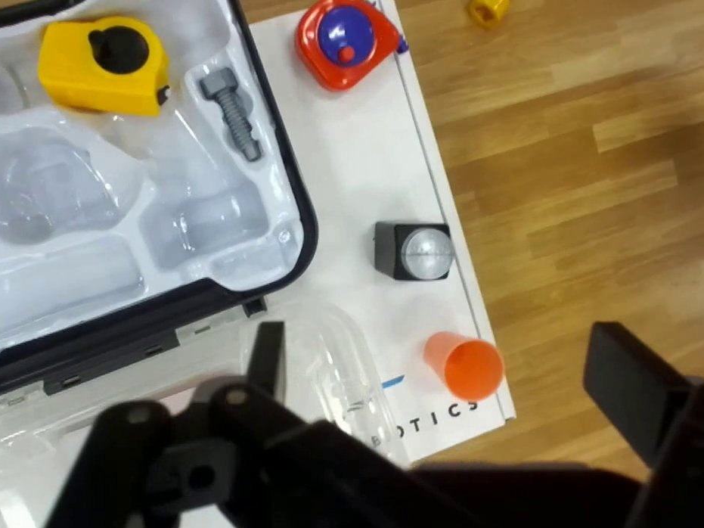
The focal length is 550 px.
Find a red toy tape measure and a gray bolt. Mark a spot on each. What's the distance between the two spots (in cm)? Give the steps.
Red toy tape measure: pixel (342, 44), depth ≈ 33.7 cm
Gray bolt: pixel (231, 113), depth ≈ 31.2 cm
Offset in the image plane ≈ 7.9 cm
Depth offset = 33.7 - 31.2 = 2.5 cm
Total distance = sqrt(offset in the image plane^2 + depth offset^2) = sqrt(7.9^2 + 2.5^2) = 8.3 cm
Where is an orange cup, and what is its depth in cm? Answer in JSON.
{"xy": [456, 364], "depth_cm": 35.3}
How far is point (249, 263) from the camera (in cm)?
32.5
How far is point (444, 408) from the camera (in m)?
0.403
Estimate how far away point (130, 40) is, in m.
0.306
